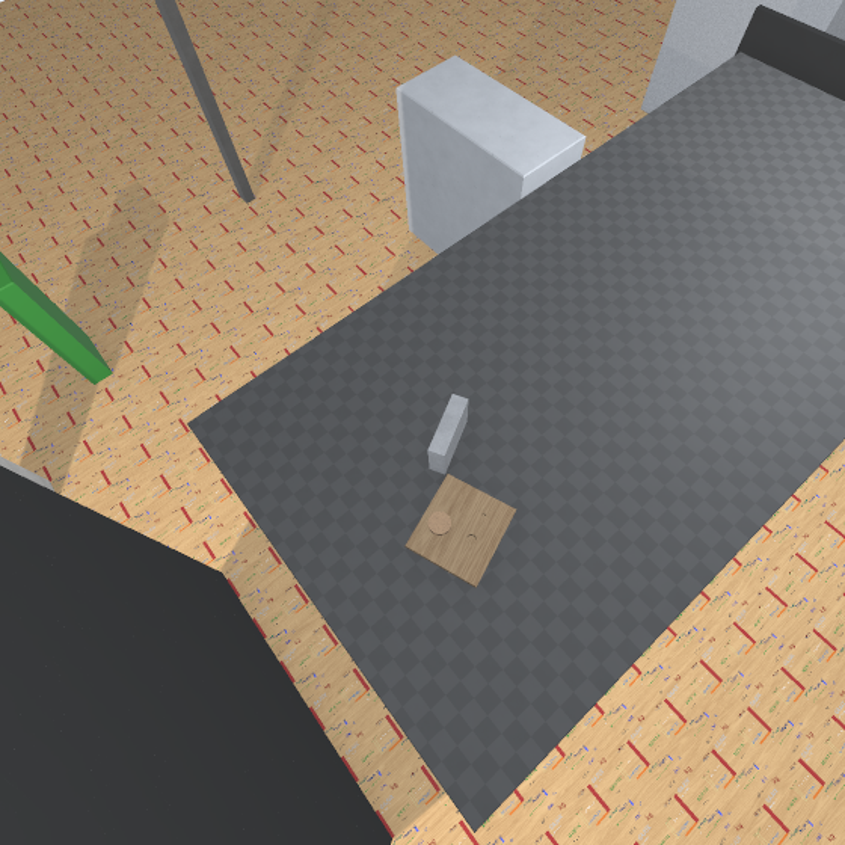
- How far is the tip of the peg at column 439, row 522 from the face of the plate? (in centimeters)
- about 0.9 centimetres
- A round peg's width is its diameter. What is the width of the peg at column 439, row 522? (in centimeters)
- about 4.0 centimetres
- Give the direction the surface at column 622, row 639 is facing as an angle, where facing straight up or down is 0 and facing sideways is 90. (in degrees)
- about 0°
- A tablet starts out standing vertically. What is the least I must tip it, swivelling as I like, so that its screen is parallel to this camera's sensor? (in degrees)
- about 63°
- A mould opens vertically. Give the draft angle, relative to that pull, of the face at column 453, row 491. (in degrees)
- about 90°
